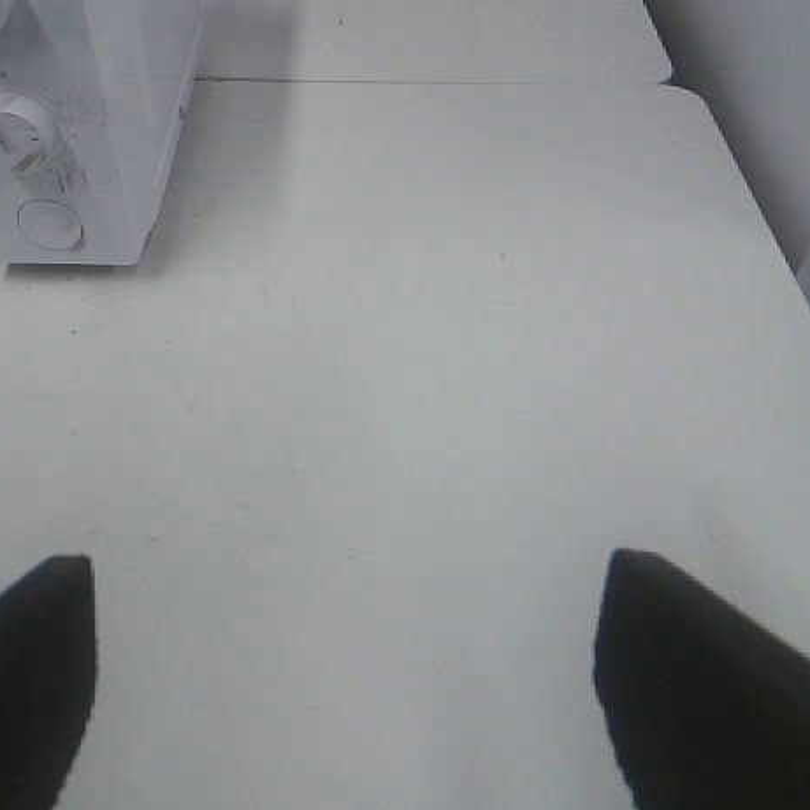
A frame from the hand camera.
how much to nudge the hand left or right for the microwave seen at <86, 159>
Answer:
left 13.1 centimetres
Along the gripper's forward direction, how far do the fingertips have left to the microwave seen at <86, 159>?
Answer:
approx. 38.4 centimetres
